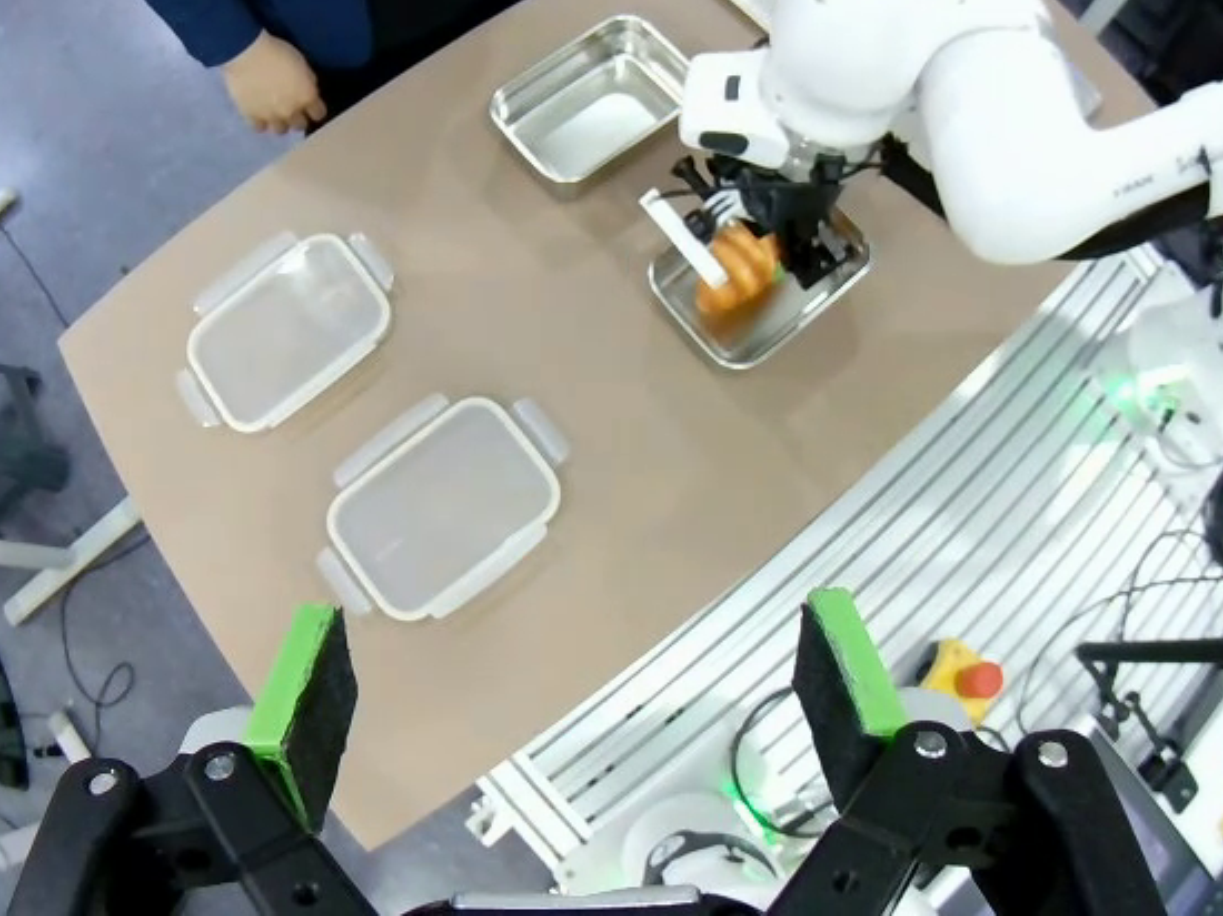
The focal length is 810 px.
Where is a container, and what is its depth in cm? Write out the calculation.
Location: (572, 114)
Edge pixels: (518, 151), (674, 47)
Apparent size = sqrt((674 - 518)**2 + (151 - 47)**2) = 187 px
Real size ~ 18.5 cm
Distance = focal length * real size / apparent size = 810 * 18.5 / 187 = 80.1 cm
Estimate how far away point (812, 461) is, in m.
0.688
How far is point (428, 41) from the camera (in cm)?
89.4
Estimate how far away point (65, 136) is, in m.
1.794
